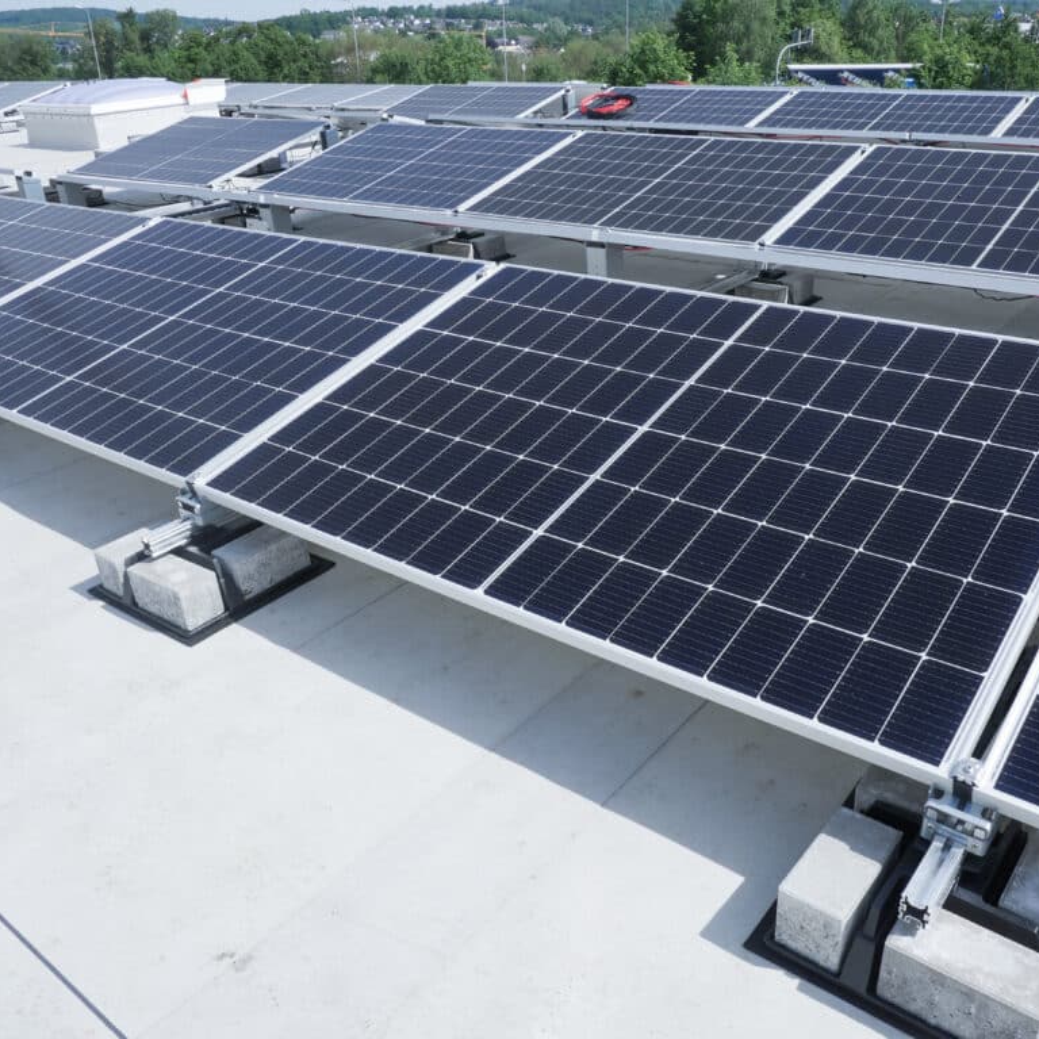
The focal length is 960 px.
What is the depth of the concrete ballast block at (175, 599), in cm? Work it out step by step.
Endpoints: (130, 593), (222, 593)
True size ≈ 20.8 cm
Size in the image = 222 - 130 = 92 px
Distance = focal length × true size / size in the image = 960 × 20.8 / 92 = 217.0 cm
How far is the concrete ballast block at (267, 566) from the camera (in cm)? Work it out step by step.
Endpoints: (224, 587), (308, 546)
True size ≈ 22.4 cm
Size in the image = √((308 - 224)² + (587 - 546)²) = 93 px
Distance = focal length × true size / size in the image = 960 × 22.4 / 93 = 231.2 cm
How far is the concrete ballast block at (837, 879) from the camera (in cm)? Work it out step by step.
Endpoints: (863, 814), (796, 954)
True size ≈ 22.6 cm
Size in the image = √((863 - 796)² + (954 - 814)²) = 155 px
Distance = focal length × true size / size in the image = 960 × 22.6 / 155 = 140.0 cm
